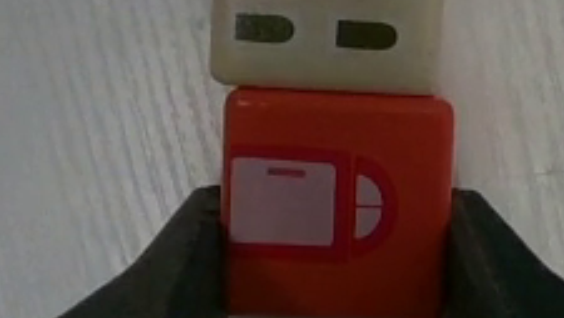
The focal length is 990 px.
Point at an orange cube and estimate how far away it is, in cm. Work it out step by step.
Location: (339, 179)
Endpoints: (223, 200), (448, 211)
Size in the image = sqrt((448 - 223)**2 + (211 - 200)**2) = 225 px
Physical size ~ 2.8 cm
Depth = focal length * physical size / size in the image = 990 * 2.8 / 225 = 12.3 cm
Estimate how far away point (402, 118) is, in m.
0.122
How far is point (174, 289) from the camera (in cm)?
10.2
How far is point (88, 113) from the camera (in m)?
0.155
